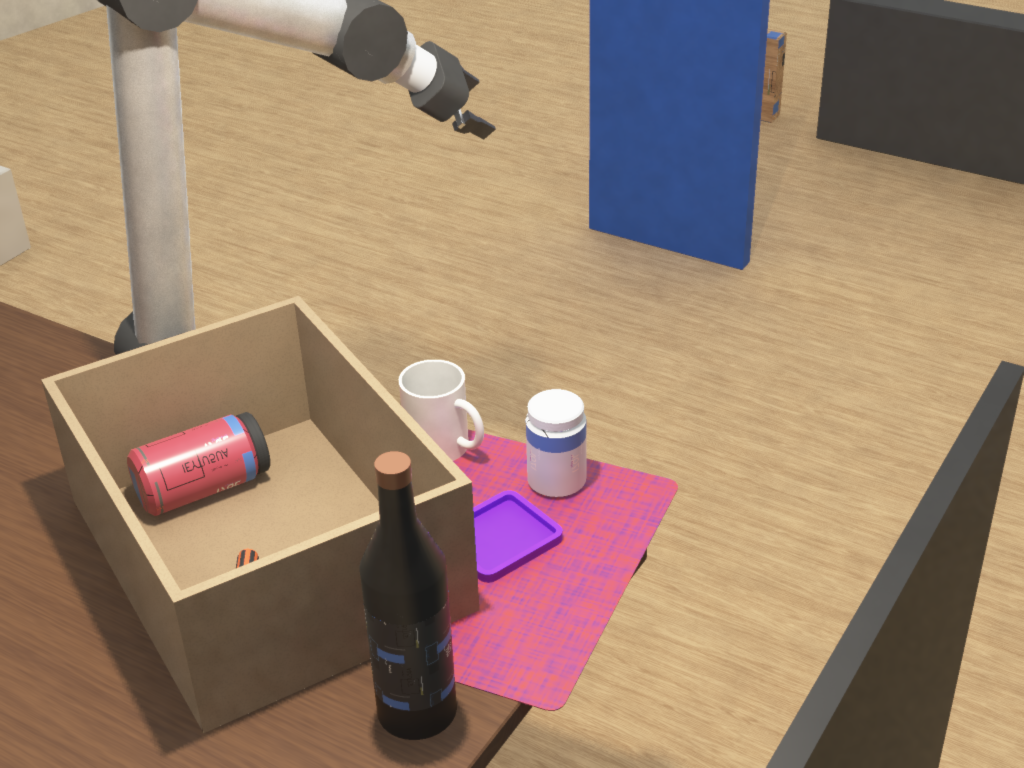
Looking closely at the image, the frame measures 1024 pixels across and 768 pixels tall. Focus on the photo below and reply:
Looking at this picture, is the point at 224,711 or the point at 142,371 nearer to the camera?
the point at 224,711

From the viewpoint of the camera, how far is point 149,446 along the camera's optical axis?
1591 millimetres

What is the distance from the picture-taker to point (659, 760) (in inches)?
89.97

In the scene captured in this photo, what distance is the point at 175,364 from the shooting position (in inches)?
63.41

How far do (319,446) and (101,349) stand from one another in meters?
0.382

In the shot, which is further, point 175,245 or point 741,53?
point 741,53

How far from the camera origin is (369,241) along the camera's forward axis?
3.636 meters

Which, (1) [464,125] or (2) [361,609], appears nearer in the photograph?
(2) [361,609]

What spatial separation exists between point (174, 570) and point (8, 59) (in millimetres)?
3573

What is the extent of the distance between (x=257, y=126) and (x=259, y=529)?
279.3 cm

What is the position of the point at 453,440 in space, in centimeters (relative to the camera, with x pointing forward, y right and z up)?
(166.6, -6.7, -6.5)

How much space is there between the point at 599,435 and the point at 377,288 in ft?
2.538

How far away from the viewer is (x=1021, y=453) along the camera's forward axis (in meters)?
2.879

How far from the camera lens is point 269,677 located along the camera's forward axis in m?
1.371

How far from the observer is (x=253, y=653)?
1.344m

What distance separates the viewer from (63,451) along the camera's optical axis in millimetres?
1579

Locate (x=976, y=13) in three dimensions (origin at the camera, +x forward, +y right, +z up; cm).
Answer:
(366.2, 117.4, 93.7)
